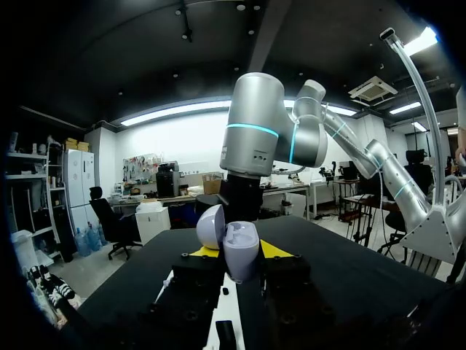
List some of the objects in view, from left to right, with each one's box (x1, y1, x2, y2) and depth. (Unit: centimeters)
1. white storage bin: [135, 207, 170, 244]; 185.9 cm
2. black coffee machine: [156, 161, 180, 198]; 252.4 cm
3. cardboard box: [203, 179, 221, 195]; 247.9 cm

